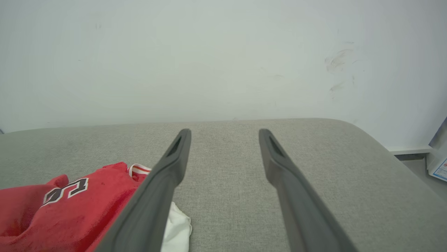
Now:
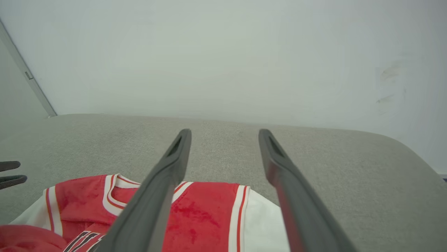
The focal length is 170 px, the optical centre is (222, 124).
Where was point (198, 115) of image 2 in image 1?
[162, 119]
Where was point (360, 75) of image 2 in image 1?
[311, 66]
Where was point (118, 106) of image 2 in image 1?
[73, 118]
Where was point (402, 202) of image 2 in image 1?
[353, 178]
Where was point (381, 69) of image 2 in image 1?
[329, 59]
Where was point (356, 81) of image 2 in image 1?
[309, 72]
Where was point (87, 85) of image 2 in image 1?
[36, 98]
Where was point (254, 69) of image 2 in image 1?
[212, 67]
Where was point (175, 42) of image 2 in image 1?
[128, 44]
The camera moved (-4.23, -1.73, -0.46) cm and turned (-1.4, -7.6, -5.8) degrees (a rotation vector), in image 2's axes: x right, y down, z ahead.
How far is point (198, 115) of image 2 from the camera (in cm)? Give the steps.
Match in image 1: (162, 119)
Lens distortion: small
Without the rotation = (162, 119) rotated by (1.4, 7.6, 5.8) degrees = (187, 110)
Parallax in x = 187 - 198 = -11 px
Pixels from centre = 187 - 222 = -35 px
Depth = (focal length · move right - pixels from centre · move ahead) / parallax = (170 · (-4.23) - (-35) · (-0.46)) / (-11) = (-719.1 - 16.1) / (-11) = -735.2 / (-11) = 66.8 cm
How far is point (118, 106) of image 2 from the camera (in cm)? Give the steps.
Match in image 1: (73, 118)
Lens distortion: small
Without the rotation = (73, 118) rotated by (1.4, 7.6, 5.8) degrees = (110, 102)
Parallax in x = 110 - 118 = -8 px, too small to triangulate
Estimated depth ≈ 73.1 cm
